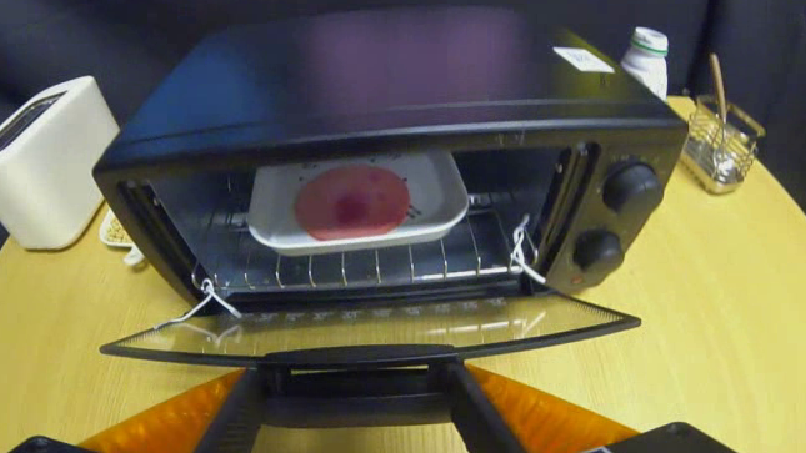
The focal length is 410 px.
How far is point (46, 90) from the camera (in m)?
0.404
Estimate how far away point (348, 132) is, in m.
0.159
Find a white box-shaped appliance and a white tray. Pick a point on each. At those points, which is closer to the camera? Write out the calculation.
White box-shaped appliance: at (41, 164), depth ≈ 32.9 cm
White tray: at (424, 214), depth ≈ 26.1 cm
Compare the depths: 26.1 < 32.9
Answer: white tray
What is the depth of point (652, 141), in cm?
15.8
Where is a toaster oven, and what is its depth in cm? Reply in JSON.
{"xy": [385, 120], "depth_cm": 16.4}
